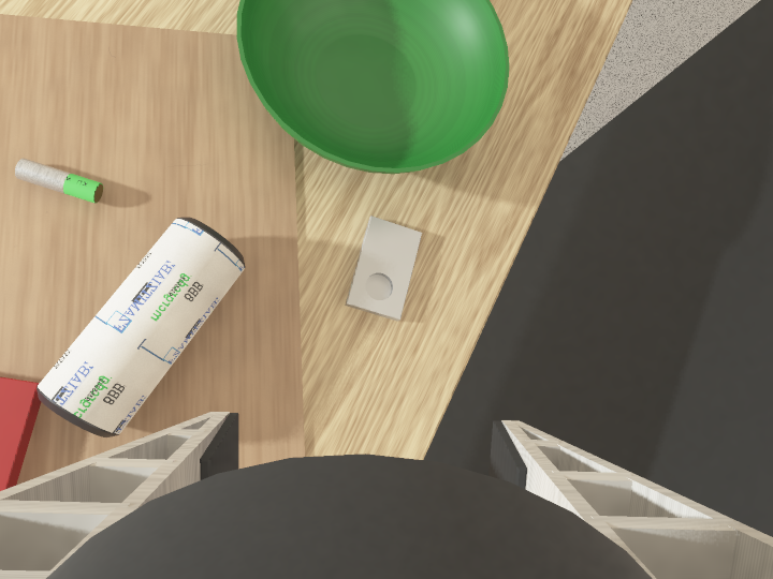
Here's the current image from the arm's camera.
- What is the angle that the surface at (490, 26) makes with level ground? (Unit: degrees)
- 71 deg.
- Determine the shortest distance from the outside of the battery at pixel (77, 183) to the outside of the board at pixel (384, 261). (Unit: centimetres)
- 18 centimeters.
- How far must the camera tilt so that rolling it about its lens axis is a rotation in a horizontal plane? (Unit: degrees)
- 18 deg.
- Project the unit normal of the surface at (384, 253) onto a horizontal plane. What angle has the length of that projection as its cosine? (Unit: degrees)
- 90 deg.
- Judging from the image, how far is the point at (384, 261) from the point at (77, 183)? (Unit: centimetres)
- 21 centimeters.
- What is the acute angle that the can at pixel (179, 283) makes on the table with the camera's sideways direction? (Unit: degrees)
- 58 deg.
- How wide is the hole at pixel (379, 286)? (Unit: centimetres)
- 2 centimeters.
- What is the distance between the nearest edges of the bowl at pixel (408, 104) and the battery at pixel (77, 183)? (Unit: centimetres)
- 12 centimeters.
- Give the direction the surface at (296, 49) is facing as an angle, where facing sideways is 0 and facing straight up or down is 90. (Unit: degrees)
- 61 deg.
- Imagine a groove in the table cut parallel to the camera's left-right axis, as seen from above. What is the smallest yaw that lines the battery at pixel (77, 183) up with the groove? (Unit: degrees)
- 15 deg.
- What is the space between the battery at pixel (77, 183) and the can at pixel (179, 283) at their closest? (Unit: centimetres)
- 6 centimeters.
